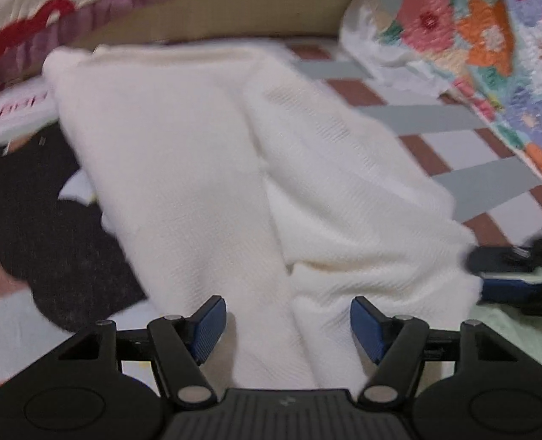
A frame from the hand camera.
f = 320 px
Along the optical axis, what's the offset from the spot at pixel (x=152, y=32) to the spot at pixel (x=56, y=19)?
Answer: Around -0.105 metres.
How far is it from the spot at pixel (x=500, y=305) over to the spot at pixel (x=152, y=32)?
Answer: Around 0.596 metres.
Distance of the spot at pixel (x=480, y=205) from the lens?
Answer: Around 0.331 metres.
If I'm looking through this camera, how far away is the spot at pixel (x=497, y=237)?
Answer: Around 0.303 metres.
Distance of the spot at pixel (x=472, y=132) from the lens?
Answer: Around 0.439 metres.
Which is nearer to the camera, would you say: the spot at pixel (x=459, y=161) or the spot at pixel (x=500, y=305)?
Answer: The spot at pixel (x=500, y=305).
